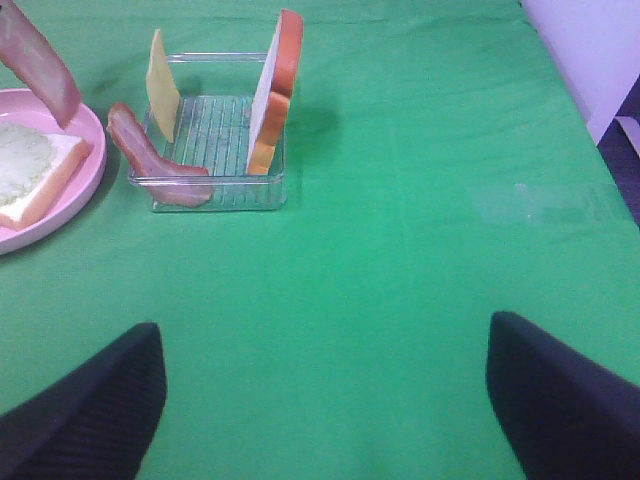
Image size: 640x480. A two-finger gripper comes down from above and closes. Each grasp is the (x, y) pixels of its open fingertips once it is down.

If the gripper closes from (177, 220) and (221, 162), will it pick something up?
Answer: Yes

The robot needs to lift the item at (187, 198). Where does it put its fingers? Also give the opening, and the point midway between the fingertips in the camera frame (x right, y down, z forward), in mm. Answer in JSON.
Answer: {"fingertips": [[201, 210], [215, 169]], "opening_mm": 53, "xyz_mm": [-104, -31, 465]}

